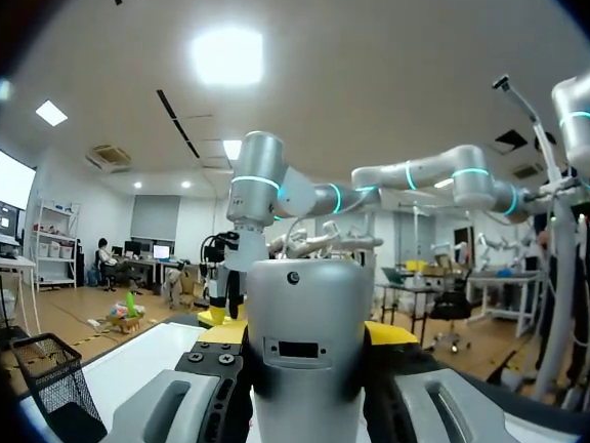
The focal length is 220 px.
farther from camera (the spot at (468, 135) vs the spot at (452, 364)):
The spot at (468, 135)
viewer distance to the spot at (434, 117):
2.0 metres
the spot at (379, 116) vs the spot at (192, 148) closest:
The spot at (379, 116)
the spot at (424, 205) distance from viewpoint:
4.5 metres
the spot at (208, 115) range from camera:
2.3 metres
